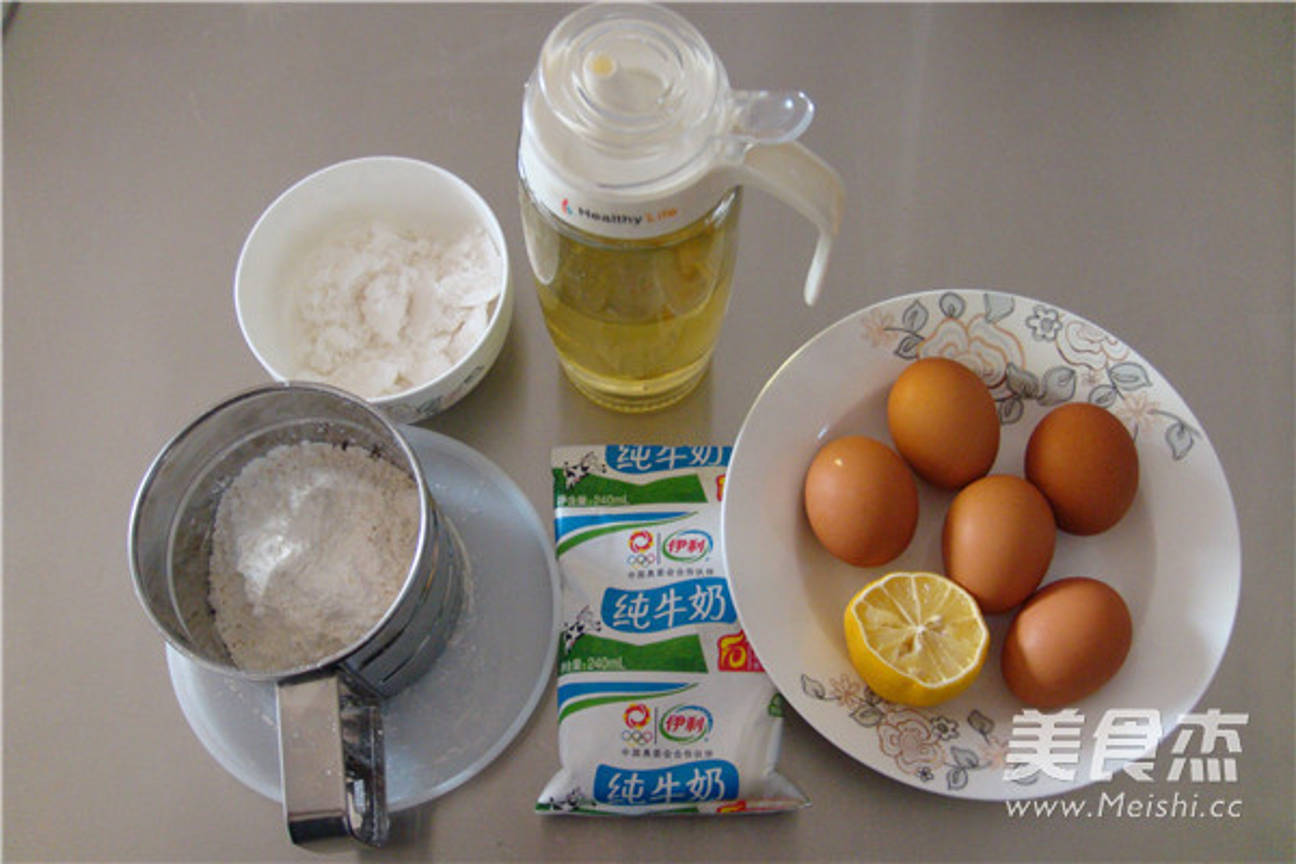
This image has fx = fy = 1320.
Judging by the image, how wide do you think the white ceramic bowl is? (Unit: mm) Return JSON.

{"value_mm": 118}

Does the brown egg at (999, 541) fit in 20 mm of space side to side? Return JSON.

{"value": false}

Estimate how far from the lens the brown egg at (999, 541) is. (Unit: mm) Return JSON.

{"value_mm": 507}

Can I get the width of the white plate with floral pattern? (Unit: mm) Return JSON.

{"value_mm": 215}

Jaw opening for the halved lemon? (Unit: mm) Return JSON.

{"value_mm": 56}

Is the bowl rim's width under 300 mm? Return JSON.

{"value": true}

